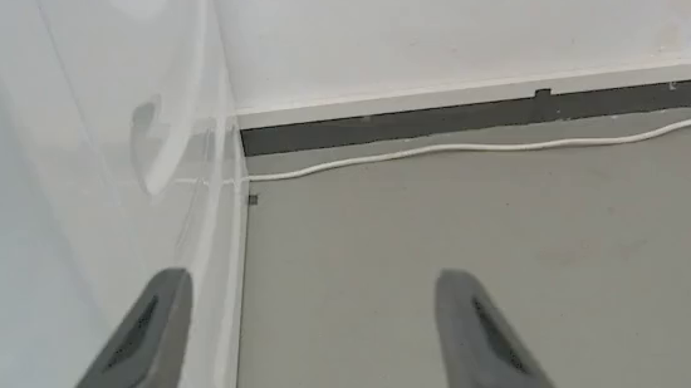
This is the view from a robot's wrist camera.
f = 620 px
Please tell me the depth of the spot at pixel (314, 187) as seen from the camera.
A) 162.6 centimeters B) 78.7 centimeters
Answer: B) 78.7 centimeters
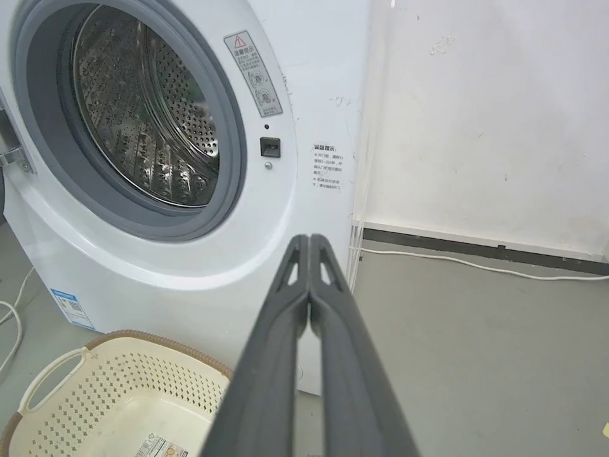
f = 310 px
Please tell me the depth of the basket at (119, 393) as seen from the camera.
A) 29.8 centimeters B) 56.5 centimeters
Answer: B) 56.5 centimeters
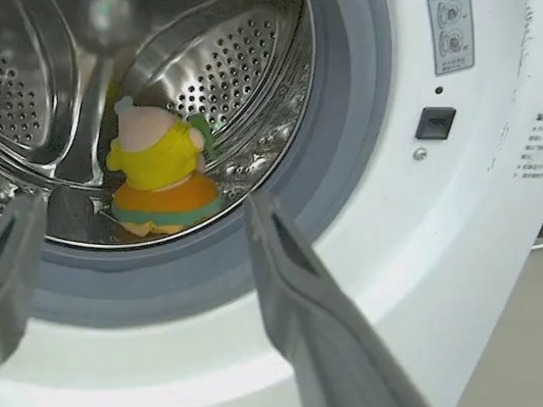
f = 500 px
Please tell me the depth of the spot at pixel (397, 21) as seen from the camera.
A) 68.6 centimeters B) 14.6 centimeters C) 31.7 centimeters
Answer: C) 31.7 centimeters
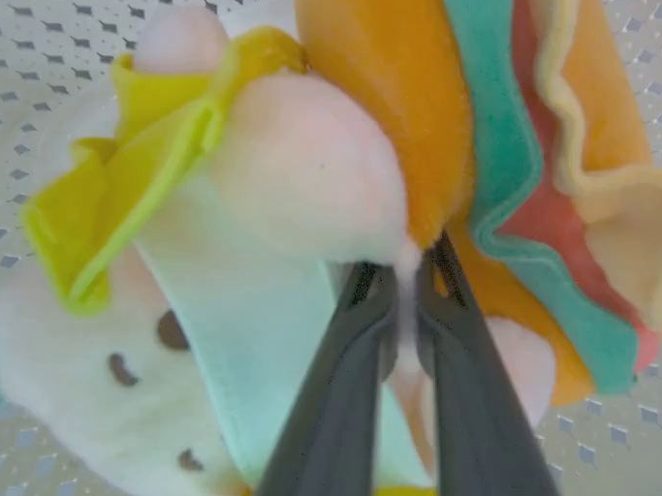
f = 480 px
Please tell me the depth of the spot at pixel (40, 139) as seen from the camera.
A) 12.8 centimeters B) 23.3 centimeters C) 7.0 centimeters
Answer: B) 23.3 centimeters
